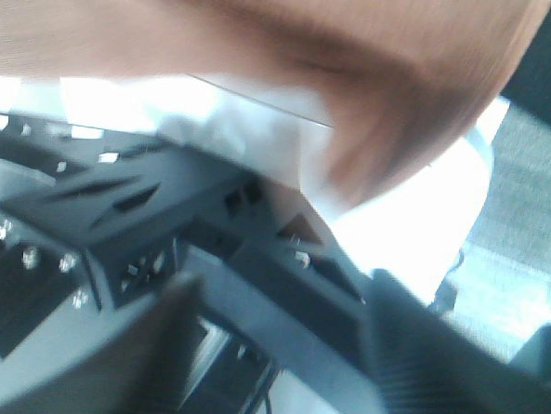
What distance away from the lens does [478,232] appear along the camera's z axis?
107.4 centimetres

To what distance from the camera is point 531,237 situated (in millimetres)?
1027

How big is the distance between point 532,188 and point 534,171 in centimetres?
4.1

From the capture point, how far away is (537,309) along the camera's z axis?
44.52 inches

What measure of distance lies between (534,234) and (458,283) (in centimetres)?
23.5

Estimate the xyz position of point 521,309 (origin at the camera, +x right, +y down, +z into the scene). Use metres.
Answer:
(0.600, 0.248, 1.150)

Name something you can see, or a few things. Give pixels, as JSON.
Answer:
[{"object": "towel", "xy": [373, 61]}]

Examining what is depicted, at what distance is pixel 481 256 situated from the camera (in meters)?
1.109

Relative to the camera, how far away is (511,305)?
1.156m

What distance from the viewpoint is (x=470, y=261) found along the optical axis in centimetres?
113.1

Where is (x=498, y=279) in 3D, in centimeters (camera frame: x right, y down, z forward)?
(53.5, 17.3, 112.7)

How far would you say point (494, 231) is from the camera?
3.460ft

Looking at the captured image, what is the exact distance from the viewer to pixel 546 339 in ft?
0.567

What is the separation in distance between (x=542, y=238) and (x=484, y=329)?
33.7 cm
